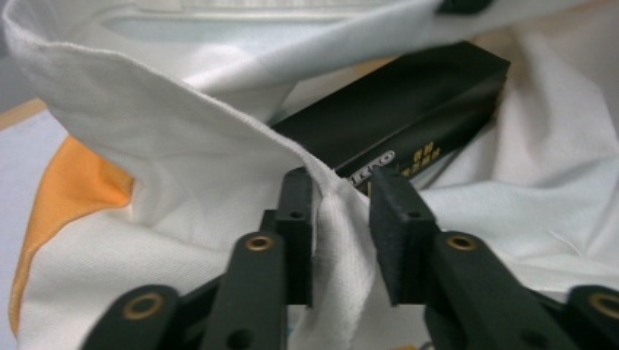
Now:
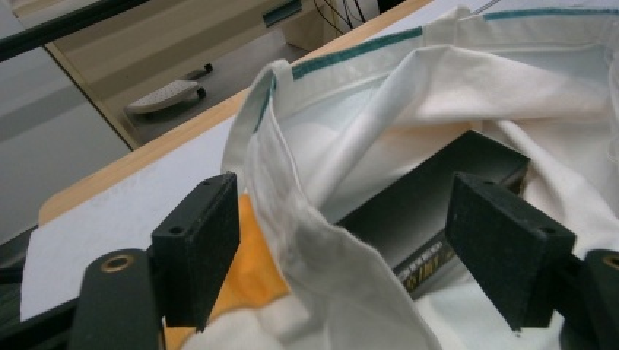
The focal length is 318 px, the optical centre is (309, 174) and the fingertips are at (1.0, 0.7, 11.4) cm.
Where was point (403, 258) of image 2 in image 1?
[346, 163]
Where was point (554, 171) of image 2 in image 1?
[552, 81]
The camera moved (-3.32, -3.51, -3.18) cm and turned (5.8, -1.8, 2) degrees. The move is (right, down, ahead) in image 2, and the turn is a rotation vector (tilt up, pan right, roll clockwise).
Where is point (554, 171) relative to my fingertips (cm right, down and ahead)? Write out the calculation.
Same point in image 1: (552, 81)
Lens distortion: small
Without the rotation = (552, 81) rotated by (-5.8, 1.8, -2) degrees = (559, 105)
Disparity in y = 105 - 171 = -66 px
Pixels from centre = 105 - 174 = -69 px
Depth = (focal length * move down - pixels from centre * move ahead) / disparity = (318 * (-3.51) - (-69) * (-3.18)) / (-66) = (-1116.18 - 219.42) / (-66) = -1335.6 / (-66) = 20.2 cm
Right of the camera ≈ 15.7 cm
Down from the camera ≈ -0.2 cm
Offset = (right, down, depth) - fingertips = (15.7, -0.2, 20.2) - (1.0, 0.7, 11.4) = (14.7, -0.9, 8.8) cm
Between the fingers? no
